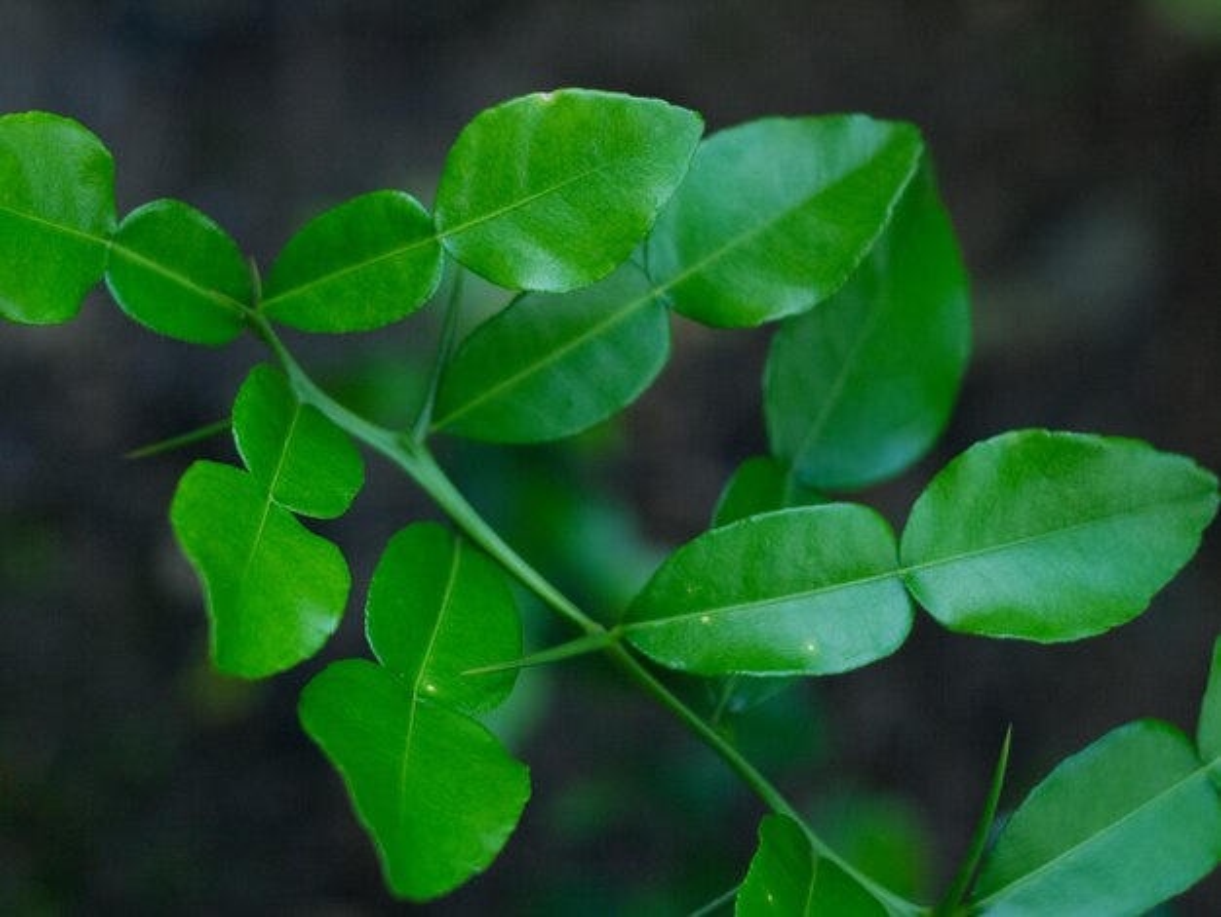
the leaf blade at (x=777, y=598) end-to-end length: 46 millimetres
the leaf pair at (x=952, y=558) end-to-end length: 100 millimetres
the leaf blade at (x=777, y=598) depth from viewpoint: 371 millimetres
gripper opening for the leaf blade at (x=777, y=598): 27 millimetres
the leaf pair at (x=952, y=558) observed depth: 373 millimetres
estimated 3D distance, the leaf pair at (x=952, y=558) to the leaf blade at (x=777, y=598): 30 millimetres
